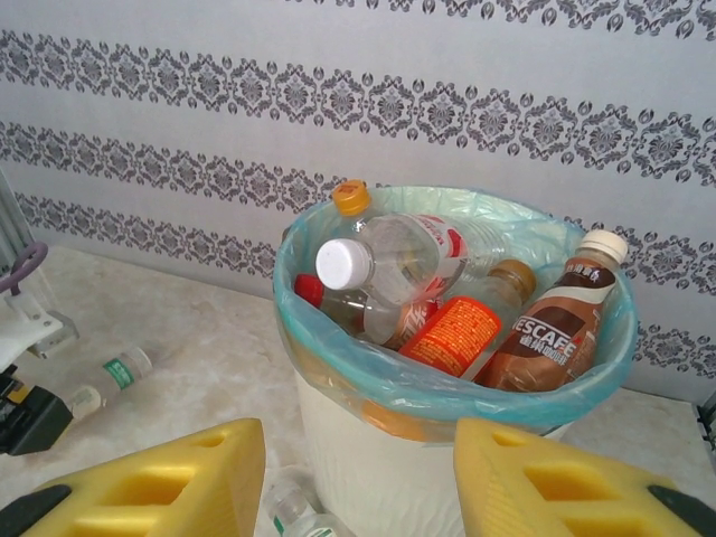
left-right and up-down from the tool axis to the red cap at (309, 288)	Left: 3.7 centimeters, down: 8.6 centimeters.
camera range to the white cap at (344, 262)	27.1 centimeters.
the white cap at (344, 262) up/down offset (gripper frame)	Down: 4.0 centimeters.
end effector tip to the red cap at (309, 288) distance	25.1 centimeters.
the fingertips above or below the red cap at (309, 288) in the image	Below.
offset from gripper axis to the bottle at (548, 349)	Right: 13.0 centimeters, down: 10.5 centimeters.
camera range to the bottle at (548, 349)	29.9 centimeters.
